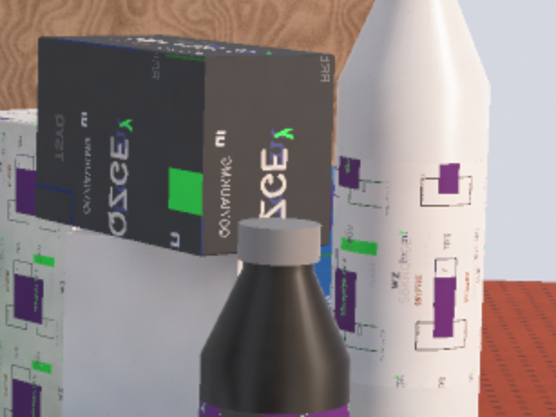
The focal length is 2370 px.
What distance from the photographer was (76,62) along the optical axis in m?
1.036

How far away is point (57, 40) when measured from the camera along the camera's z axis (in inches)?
41.27

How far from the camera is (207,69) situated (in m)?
0.960

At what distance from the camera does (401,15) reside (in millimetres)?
1150

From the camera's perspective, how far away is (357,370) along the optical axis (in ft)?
3.824

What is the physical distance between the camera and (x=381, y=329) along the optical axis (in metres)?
1.156

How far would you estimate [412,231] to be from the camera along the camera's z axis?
3.765 feet
